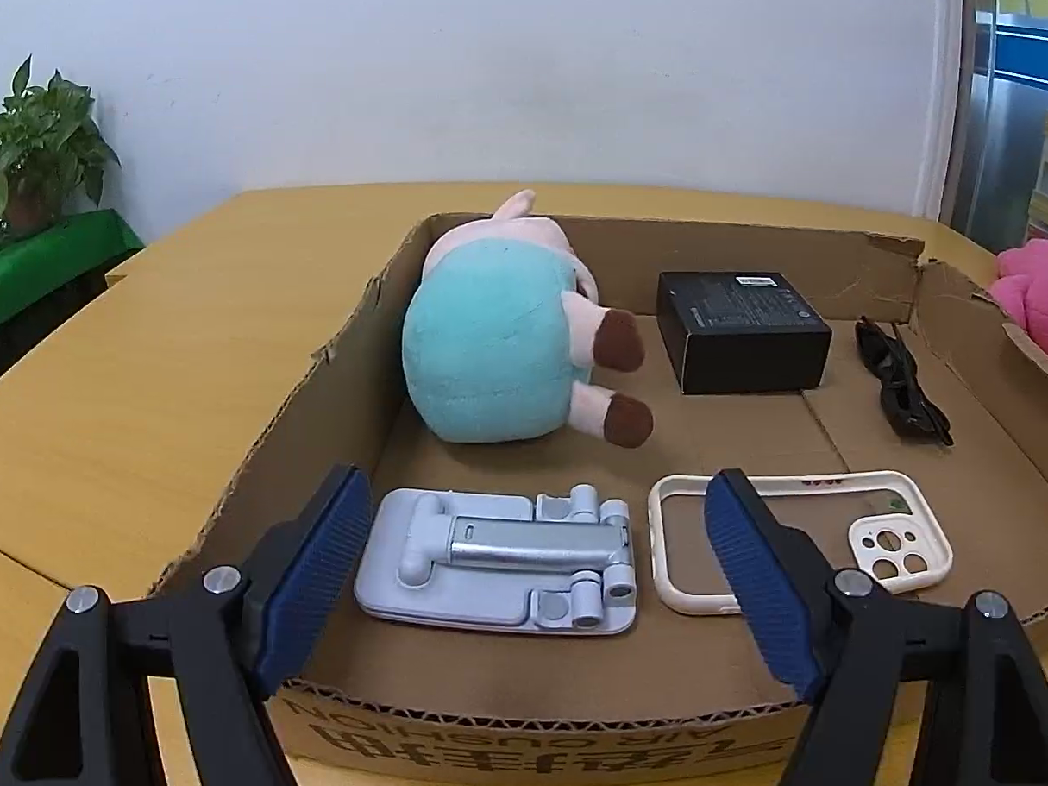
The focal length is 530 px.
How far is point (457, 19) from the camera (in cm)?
71.7
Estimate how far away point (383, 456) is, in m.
0.261
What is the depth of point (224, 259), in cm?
53.1
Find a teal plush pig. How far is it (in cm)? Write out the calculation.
Pixel: (506, 323)
Edge pixels: (406, 314), (634, 320)
Apparent size = sqrt((634 - 406)^2 + (320 - 314)^2) = 228 px
Actual size: about 10.5 cm
Depth = focal length * actual size / apparent size = 530 * 10.5 / 228 = 24.4 cm
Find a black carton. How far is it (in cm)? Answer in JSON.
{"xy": [737, 330], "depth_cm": 30.3}
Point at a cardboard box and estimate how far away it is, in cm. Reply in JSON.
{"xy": [679, 696], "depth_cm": 15.0}
